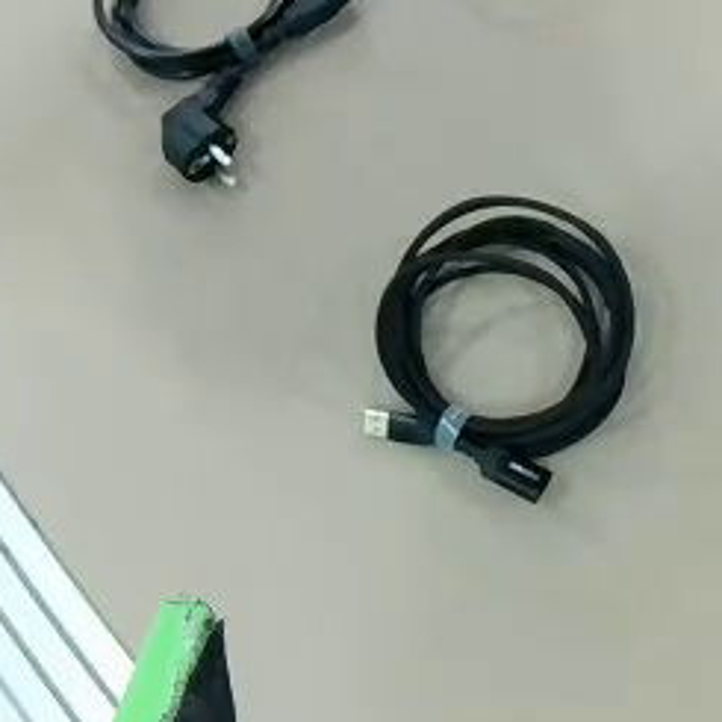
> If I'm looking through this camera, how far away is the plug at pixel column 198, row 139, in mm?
543 millimeters
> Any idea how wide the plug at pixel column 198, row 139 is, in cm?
4.0 centimeters
